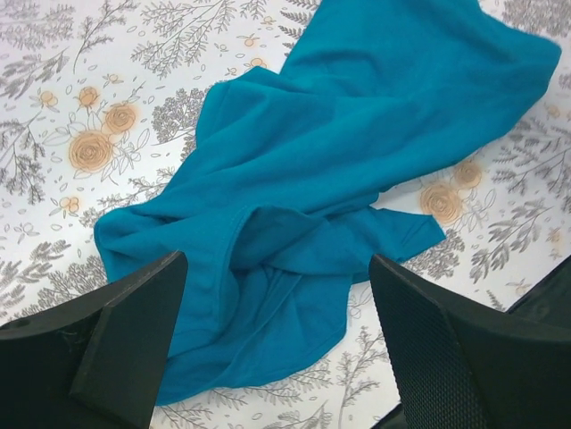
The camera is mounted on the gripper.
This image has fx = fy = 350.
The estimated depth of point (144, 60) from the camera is 0.340m.
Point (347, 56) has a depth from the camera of 0.338m.
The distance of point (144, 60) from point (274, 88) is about 0.158m.
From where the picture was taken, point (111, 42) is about 0.343m away.
